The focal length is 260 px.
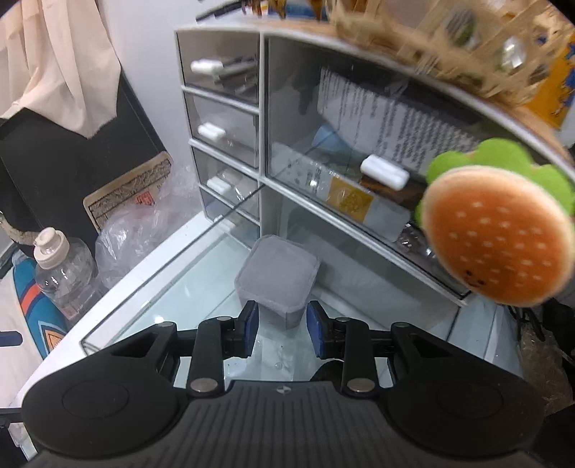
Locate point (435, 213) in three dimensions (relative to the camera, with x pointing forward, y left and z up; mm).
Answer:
(75, -48, 9)

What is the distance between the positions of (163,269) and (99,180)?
1.468 ft

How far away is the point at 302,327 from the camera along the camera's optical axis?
0.674ft

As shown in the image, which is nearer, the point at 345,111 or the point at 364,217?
the point at 345,111

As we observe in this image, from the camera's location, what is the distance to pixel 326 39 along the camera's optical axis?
0.083 metres

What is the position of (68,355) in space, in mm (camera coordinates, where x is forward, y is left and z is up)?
(167, 197, -102)

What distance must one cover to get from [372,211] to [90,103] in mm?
655

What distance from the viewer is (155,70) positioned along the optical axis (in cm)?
40.9

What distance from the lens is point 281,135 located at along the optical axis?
137mm

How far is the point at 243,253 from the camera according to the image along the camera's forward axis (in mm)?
243

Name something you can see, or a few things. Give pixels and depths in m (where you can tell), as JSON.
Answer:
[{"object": "wicker basket", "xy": [449, 47], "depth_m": 0.051}, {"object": "gray box", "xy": [279, 279], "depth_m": 0.179}, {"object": "pulled-out clear drawer", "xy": [235, 187]}, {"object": "hanging burger toy", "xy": [498, 236], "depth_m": 0.059}]

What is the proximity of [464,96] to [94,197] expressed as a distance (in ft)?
2.145

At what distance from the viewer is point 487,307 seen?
0.703 ft

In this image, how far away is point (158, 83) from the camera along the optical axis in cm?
43.3

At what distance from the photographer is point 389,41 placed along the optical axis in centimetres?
6.3

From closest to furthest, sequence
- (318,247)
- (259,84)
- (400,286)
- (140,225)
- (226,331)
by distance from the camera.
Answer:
(226,331) < (259,84) < (400,286) < (318,247) < (140,225)

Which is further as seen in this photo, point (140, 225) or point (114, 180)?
point (114, 180)

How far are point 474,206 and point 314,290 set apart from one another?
0.167m
